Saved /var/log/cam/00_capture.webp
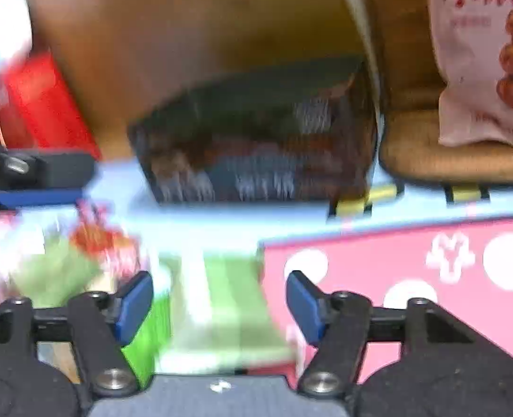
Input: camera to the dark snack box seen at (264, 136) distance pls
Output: Around 250 mm.
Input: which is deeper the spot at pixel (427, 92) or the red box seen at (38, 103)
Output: The red box seen at (38, 103).
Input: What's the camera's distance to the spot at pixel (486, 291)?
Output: Around 149 mm.
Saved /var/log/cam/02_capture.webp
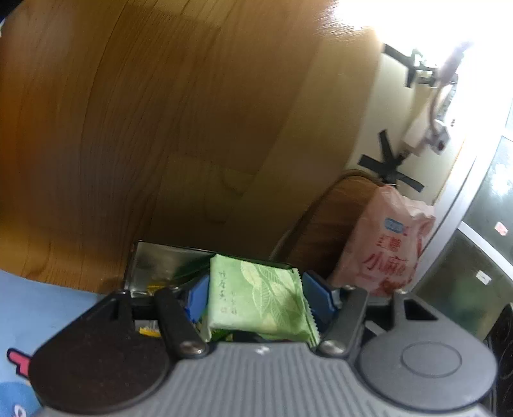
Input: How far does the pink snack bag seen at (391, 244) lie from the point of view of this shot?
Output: Around 299 mm.
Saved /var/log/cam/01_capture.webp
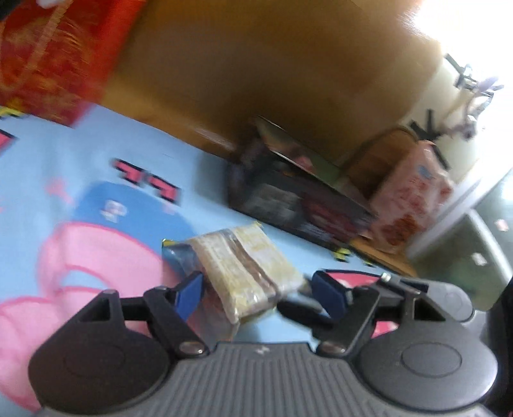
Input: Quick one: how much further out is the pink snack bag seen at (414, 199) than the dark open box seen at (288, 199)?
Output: Around 118 mm.
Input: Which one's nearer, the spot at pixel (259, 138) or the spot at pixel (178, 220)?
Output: The spot at pixel (178, 220).
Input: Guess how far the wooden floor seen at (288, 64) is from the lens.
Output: Around 271 mm.
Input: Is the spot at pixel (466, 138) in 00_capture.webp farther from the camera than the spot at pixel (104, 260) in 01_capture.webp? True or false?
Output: True.
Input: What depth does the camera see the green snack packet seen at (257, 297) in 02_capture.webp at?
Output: Around 137 mm.
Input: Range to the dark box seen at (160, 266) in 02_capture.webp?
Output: Around 251 mm.
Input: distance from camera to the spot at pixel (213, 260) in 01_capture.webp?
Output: Around 141 mm.
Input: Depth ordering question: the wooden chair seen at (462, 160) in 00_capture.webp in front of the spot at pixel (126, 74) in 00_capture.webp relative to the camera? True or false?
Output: True.
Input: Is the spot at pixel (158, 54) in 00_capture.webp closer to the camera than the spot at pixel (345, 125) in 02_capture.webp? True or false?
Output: False.
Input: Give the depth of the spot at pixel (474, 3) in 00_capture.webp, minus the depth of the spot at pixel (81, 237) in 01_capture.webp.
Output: 48 mm.
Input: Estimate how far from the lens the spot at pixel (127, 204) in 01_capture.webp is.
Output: Around 182 mm.
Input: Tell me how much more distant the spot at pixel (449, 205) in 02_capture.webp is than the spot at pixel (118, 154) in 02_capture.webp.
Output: Around 271 mm.
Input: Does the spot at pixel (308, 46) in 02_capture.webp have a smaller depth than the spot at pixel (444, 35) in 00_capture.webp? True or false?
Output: True.
